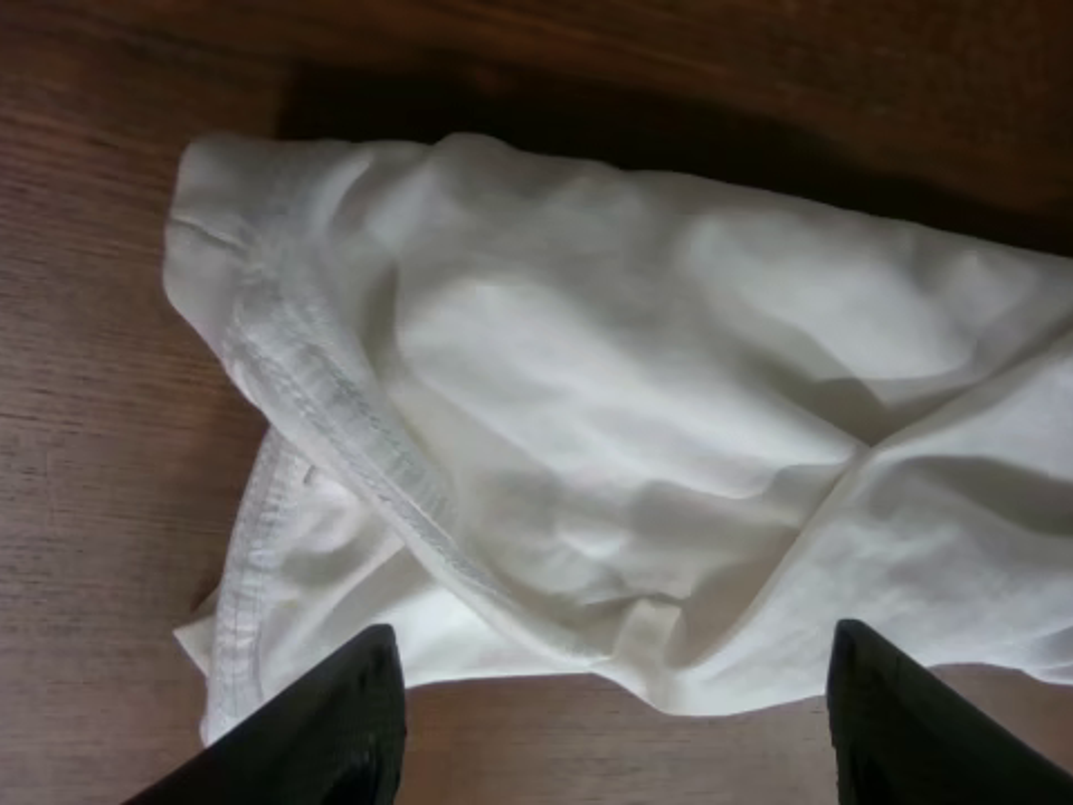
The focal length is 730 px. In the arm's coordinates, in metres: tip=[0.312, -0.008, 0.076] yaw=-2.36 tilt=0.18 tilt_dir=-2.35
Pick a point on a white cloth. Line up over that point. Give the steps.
White cloth: at (691, 414)
Going straight down, the gripper lands at: (565, 434)
Offset right in the image ≈ 0.025 m
Offset up in the image ≈ 0.004 m
Image right, in the arm's axes = (cos(yaw), sin(yaw)) = (cos(-2.36), sin(-2.36)) = (-0.710, -0.704)
Image up, in the arm's axes = (-sin(yaw), cos(yaw)) = (0.704, -0.710)
Move = offset right × image right + offset up × image up = 0.025 × (-0.710, -0.704) + 0.004 × (0.704, -0.710) = (-0.015, -0.020) m
Goal = tip + move = (0.312, -0.008) + (-0.015, -0.020) = (0.297, -0.028) m
Distance to move = √((-0.015)² + (-0.020)²) = 0.025 m
Lined up to begin with (within 0.02 m)? 0.025 ≥ 0.02, so no
